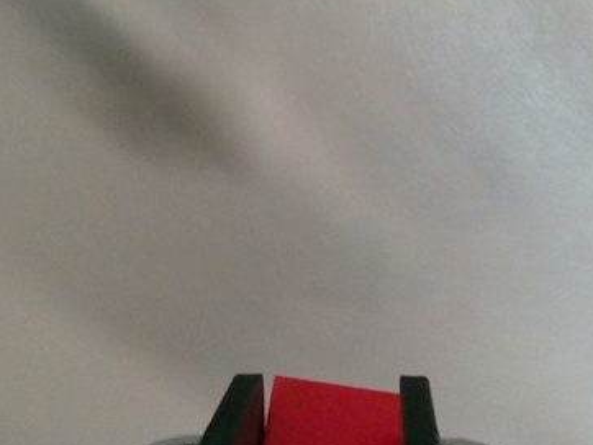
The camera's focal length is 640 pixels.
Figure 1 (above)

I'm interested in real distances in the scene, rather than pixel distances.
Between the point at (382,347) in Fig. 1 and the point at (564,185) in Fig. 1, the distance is 10.3 centimeters.
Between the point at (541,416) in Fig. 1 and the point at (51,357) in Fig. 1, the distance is 22.4 centimeters.
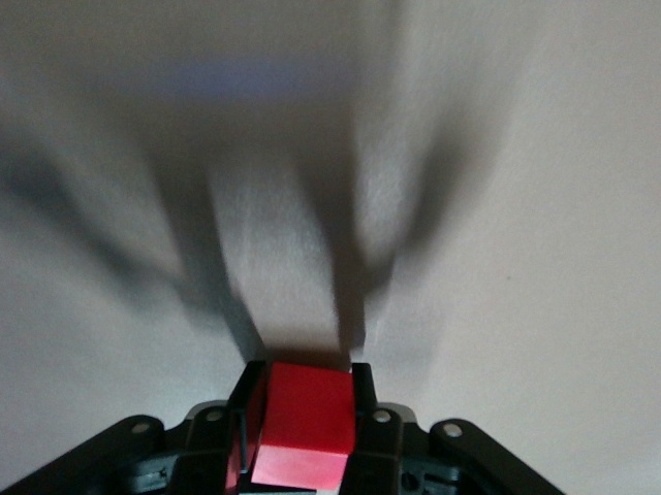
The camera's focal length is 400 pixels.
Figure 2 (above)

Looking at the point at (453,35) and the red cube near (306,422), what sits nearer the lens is the point at (453,35).
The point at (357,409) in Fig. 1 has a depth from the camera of 14.7 centimeters.
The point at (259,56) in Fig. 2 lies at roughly 8.6 centimeters from the camera.
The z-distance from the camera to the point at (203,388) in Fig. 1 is 28.8 centimeters.
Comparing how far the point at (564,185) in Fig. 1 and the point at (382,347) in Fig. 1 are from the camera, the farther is the point at (382,347) in Fig. 1.
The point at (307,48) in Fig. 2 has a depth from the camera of 8.6 centimeters.
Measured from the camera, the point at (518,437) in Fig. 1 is 30.9 centimeters away.
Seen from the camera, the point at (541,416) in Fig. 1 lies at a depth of 30.1 centimeters.
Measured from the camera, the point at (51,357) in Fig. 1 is 27.7 centimeters away.
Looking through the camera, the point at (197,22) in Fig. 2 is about 8.1 centimeters away.
